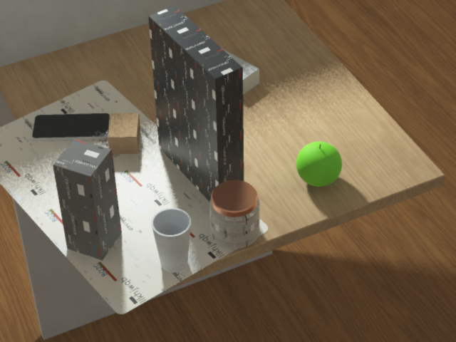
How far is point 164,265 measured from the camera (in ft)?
6.30

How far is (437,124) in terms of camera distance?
3.57m

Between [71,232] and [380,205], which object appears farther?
[380,205]

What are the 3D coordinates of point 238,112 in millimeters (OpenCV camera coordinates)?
(17, -100, 1899)

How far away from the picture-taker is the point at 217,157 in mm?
1938

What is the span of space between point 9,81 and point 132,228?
0.51 metres

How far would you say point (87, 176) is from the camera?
181.4 cm

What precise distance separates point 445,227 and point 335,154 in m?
1.29

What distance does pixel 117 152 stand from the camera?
2.15m

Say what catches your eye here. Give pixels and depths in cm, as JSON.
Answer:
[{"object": "cup", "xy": [172, 238], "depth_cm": 185.5}]

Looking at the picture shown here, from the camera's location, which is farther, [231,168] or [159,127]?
[159,127]

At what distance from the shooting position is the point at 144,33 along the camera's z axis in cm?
243.3

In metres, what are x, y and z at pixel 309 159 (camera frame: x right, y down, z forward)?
(0.148, -0.021, 2.030)

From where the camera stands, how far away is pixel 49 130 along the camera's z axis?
7.194ft

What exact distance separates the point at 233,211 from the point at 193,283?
4.031ft

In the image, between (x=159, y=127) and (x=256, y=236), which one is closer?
(x=256, y=236)

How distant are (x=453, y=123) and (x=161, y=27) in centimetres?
184.8

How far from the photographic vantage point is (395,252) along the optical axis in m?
3.17
